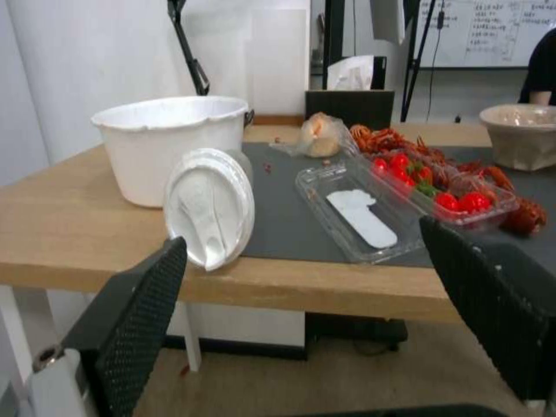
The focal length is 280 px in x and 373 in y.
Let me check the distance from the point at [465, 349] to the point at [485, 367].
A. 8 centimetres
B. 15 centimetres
A. 8 centimetres
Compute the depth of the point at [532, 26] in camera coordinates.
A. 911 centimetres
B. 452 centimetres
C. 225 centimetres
C. 225 centimetres
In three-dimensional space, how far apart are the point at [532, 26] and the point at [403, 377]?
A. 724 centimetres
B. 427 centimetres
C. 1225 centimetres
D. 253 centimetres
D. 253 centimetres
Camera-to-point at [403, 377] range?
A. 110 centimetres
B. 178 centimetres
A. 110 centimetres
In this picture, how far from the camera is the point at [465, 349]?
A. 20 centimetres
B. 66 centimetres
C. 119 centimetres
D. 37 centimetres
C. 119 centimetres
